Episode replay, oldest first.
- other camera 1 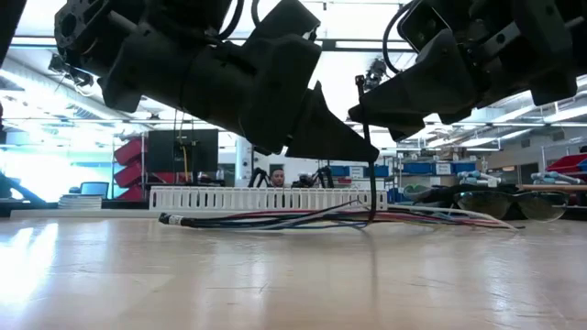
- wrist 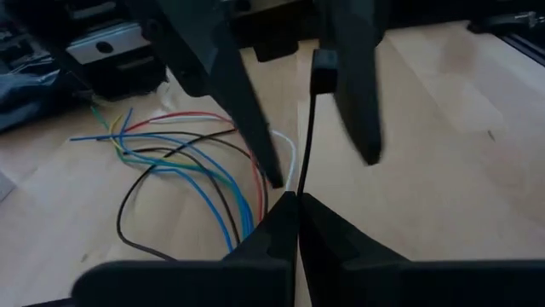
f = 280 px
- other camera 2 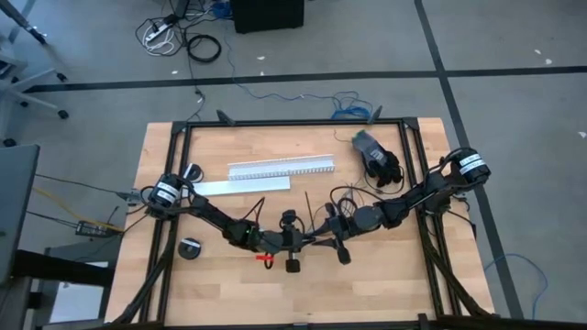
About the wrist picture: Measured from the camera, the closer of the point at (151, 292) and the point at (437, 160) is the point at (151, 292).
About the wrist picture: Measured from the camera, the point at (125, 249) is 7.2 inches away.
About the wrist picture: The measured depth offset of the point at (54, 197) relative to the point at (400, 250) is 3.1 inches.
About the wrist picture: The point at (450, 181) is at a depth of 7.4 inches.
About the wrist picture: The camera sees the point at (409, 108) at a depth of 10.0 inches.
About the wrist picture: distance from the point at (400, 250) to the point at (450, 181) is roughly 2.7 inches
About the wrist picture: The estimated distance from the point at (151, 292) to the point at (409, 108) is 10.6 inches.
